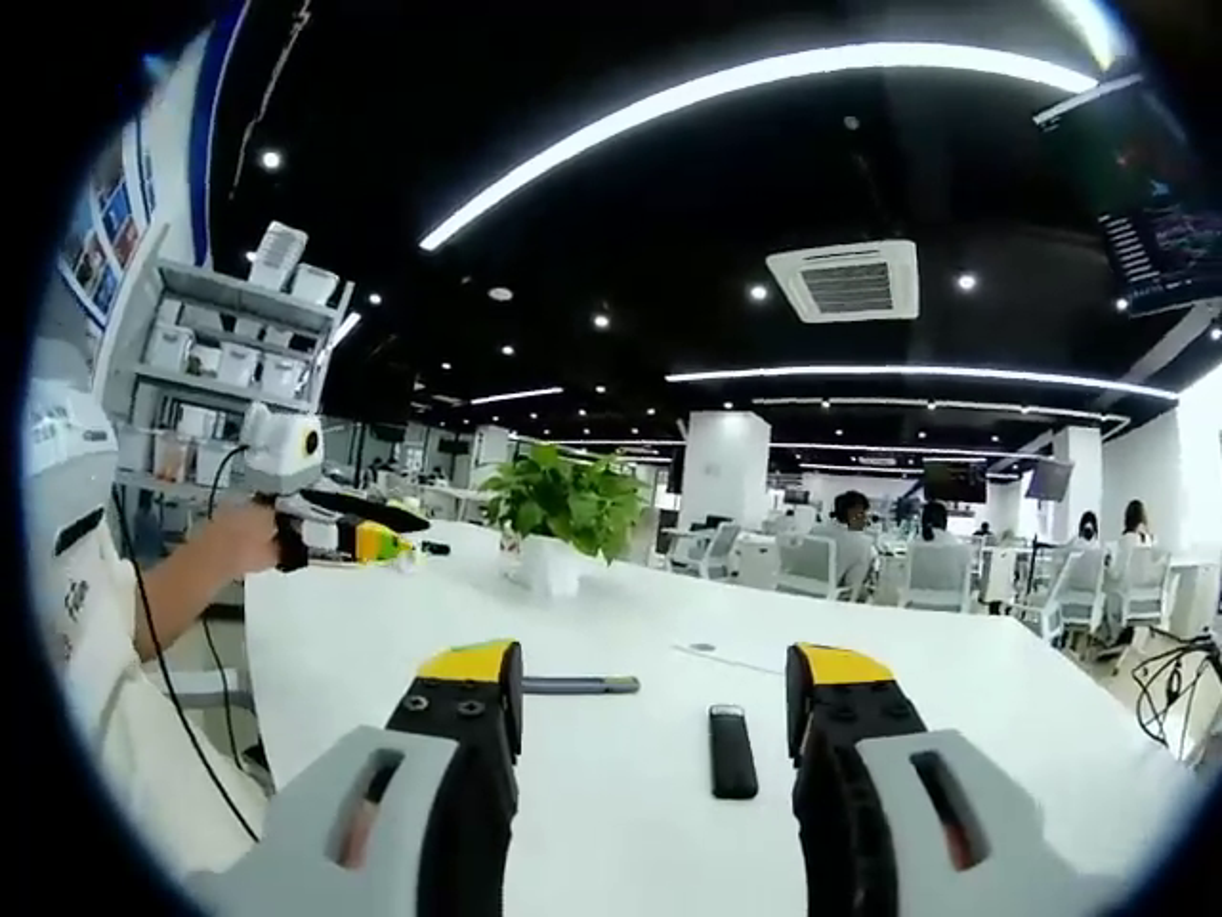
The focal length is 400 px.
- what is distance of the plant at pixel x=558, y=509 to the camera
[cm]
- Its depth is about 81.0 centimetres.
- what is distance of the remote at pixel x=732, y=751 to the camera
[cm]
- Its depth is about 28.5 centimetres.
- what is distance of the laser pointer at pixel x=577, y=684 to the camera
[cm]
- Its depth is about 40.1 centimetres.
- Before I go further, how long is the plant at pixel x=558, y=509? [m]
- 0.369 metres end to end.
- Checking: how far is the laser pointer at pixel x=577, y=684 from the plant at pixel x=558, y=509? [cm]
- Straight line: 45.1 centimetres.
